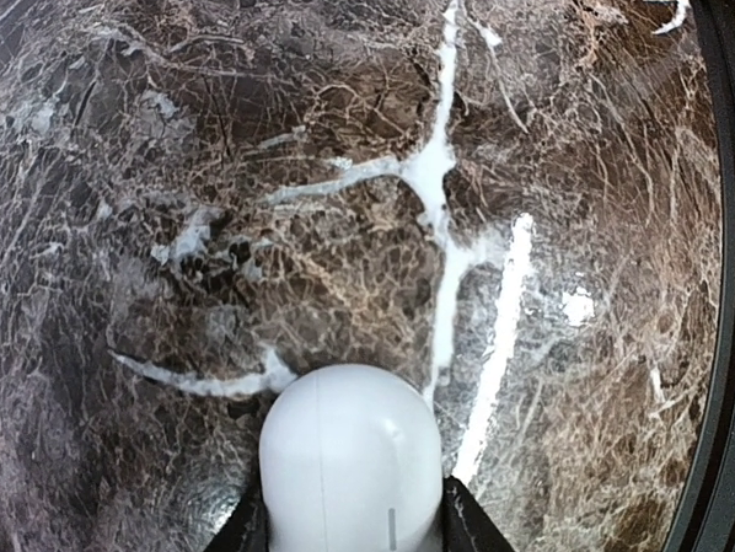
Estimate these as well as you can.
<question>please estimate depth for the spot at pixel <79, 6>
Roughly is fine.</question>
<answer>roughly 12 cm</answer>
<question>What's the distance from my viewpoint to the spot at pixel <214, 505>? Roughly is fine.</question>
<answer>roughly 9 cm</answer>
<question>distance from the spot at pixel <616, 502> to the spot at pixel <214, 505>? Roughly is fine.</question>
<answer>roughly 11 cm</answer>
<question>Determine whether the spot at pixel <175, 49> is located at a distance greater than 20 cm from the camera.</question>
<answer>no</answer>
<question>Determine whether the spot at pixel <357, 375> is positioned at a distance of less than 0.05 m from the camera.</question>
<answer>no</answer>
